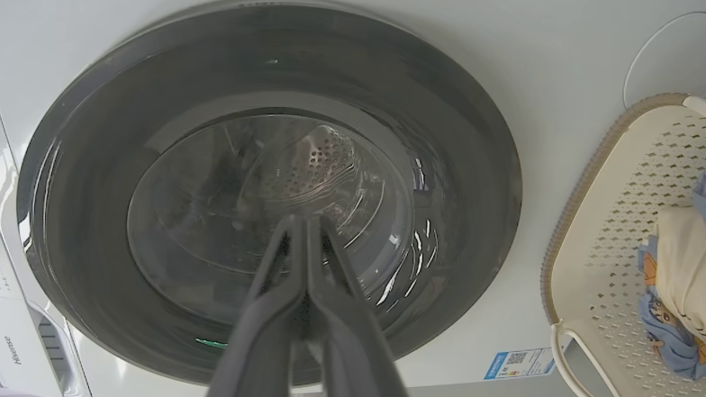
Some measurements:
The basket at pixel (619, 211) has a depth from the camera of 53 centimetres.
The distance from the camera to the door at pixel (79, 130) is 32 centimetres.
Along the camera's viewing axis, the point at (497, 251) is 49 centimetres out.
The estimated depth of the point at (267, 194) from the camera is 50 centimetres.
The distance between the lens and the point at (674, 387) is 50 centimetres.
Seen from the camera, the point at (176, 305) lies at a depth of 51 centimetres.
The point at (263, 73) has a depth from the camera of 34 centimetres.
